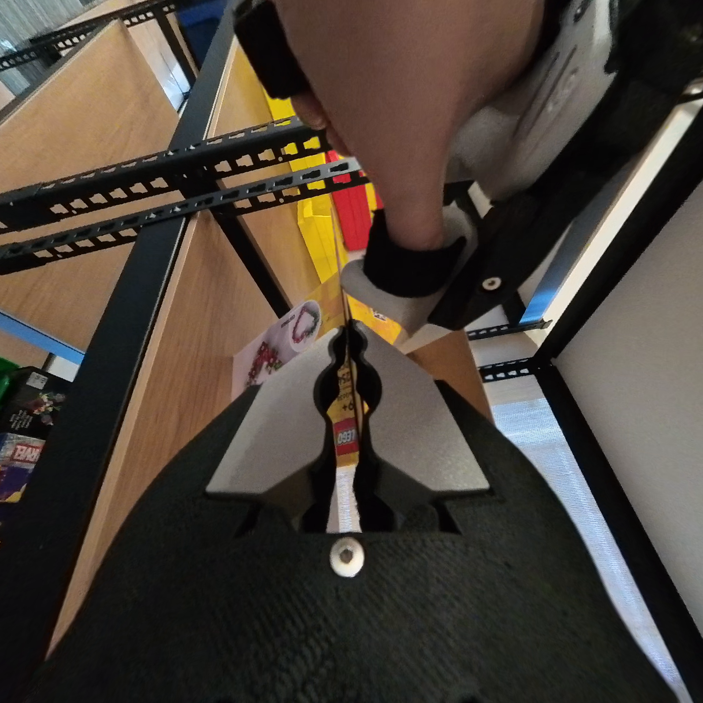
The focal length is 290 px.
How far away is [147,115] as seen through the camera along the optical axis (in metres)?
1.087

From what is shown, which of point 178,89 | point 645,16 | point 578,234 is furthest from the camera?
point 178,89

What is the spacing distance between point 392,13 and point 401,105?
0.016 meters

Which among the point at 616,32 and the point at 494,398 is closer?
the point at 616,32

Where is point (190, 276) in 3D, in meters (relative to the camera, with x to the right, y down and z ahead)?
(-0.158, -0.073, 0.290)

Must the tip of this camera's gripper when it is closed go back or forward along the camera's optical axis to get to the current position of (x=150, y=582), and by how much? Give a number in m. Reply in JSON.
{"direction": "back", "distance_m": 0.103}

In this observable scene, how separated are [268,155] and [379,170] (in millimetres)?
378

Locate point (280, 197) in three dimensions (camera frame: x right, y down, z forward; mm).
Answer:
(-83, -180, 346)

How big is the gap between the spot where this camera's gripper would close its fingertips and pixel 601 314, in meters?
0.640

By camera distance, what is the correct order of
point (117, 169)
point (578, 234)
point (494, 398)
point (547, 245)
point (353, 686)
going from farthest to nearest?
point (494, 398) > point (578, 234) > point (117, 169) > point (547, 245) > point (353, 686)

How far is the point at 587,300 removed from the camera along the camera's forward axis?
0.562 meters

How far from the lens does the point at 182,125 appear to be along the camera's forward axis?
42.7 centimetres

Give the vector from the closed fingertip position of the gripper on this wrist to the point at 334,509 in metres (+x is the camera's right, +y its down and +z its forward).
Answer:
(-0.037, 0.368, 0.510)

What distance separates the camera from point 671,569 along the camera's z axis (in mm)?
516

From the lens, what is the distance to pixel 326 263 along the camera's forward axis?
968 mm

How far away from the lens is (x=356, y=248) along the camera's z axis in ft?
3.667

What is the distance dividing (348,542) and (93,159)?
1197mm

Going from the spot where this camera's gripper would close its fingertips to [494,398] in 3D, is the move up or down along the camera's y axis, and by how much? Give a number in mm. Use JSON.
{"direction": "down", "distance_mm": 134}

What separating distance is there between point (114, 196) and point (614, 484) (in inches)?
39.78

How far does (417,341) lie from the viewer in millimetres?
156

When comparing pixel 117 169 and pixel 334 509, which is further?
pixel 334 509

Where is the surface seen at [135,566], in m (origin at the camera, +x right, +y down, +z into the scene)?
(-0.038, 0.038, 0.052)

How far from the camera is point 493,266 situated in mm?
96

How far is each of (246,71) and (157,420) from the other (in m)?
0.754

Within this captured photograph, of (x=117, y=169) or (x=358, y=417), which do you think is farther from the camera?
(x=117, y=169)

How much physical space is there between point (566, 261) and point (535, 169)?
2.161 feet

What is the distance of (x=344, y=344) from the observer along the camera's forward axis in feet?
0.421
